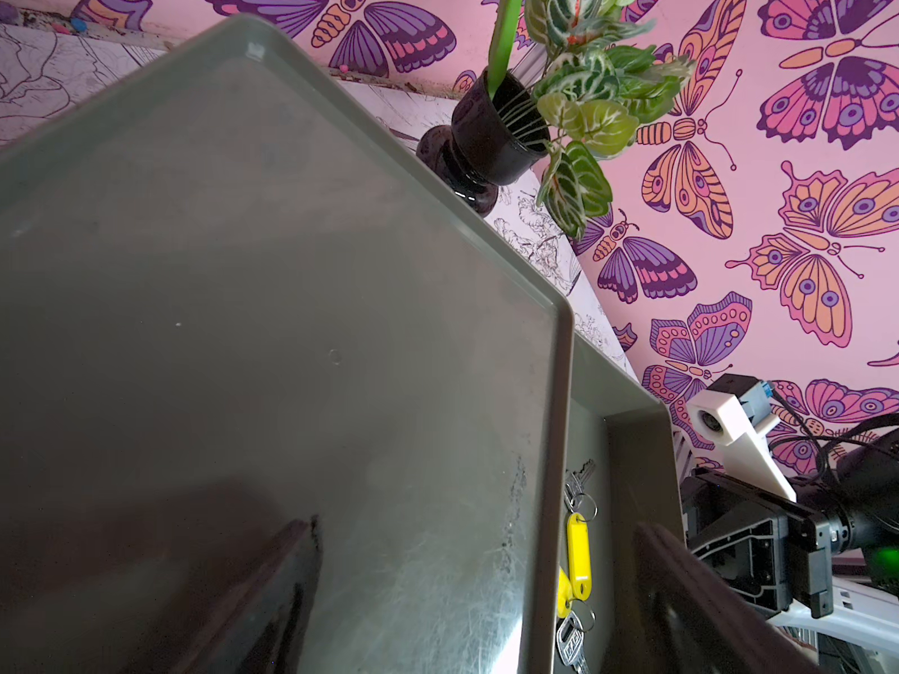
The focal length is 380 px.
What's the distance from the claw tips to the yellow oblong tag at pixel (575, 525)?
about 7.4 inches
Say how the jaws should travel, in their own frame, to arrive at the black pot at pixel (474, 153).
0.1 inches to the left, then 2.6 inches up, then 13.1 inches forward
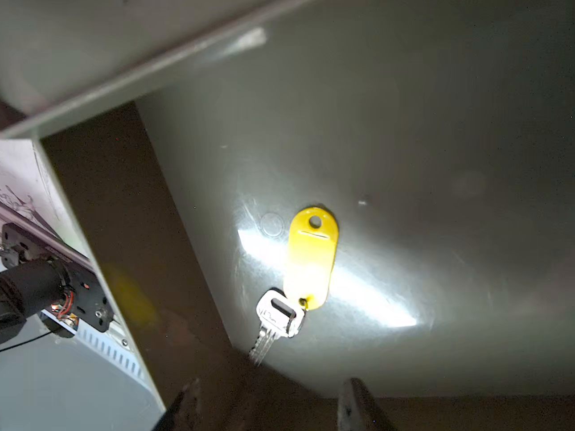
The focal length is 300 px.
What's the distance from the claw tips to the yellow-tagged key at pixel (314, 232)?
about 2.6 inches
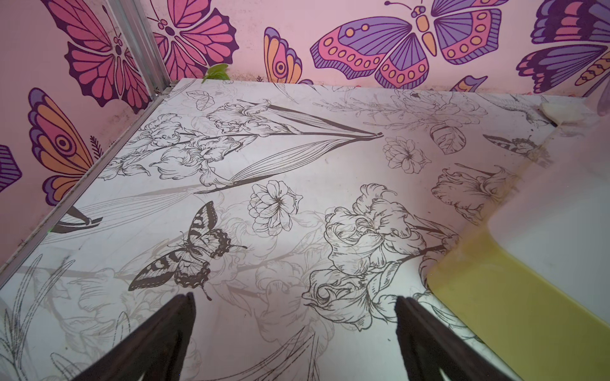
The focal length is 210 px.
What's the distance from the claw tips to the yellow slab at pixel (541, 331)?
about 5.3 inches
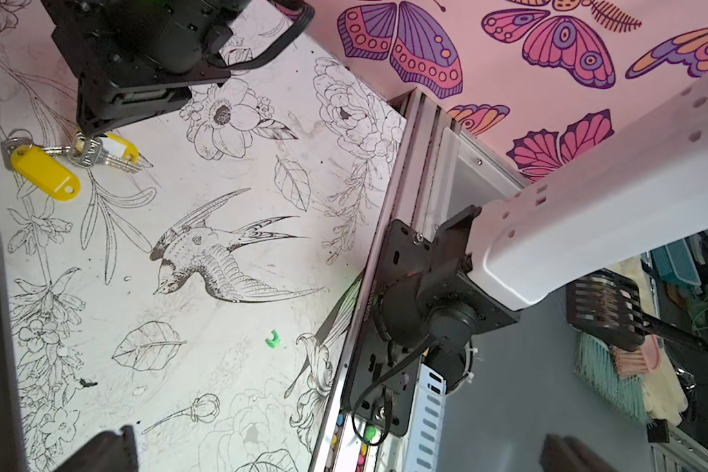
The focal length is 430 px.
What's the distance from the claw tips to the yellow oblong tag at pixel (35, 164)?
about 12.5 inches
